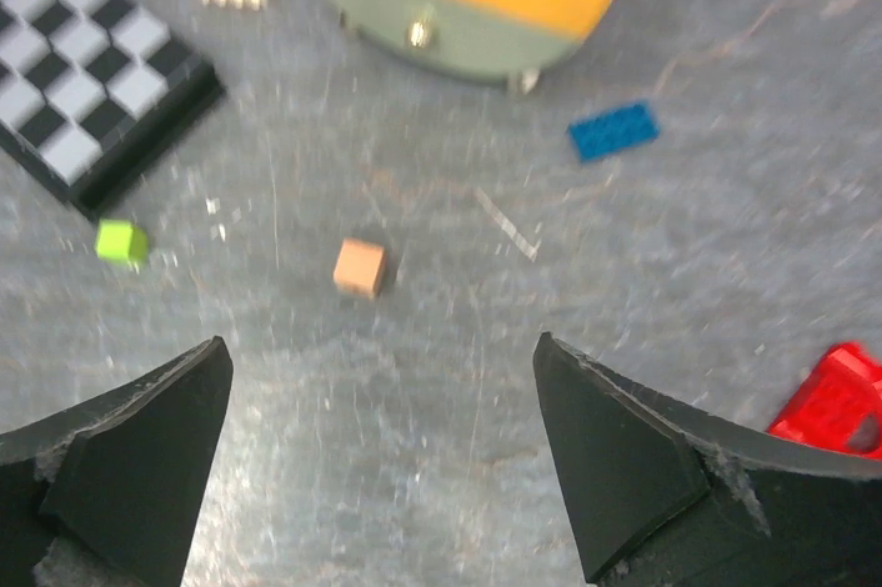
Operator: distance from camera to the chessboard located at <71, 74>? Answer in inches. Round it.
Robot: 17 inches.
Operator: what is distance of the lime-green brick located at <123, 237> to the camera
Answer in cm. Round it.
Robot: 40 centimetres.
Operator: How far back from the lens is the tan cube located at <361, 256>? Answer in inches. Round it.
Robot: 15 inches.
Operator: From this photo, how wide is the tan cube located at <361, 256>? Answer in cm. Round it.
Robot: 3 centimetres.
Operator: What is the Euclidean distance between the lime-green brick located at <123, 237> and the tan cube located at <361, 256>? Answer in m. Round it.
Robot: 0.18 metres.
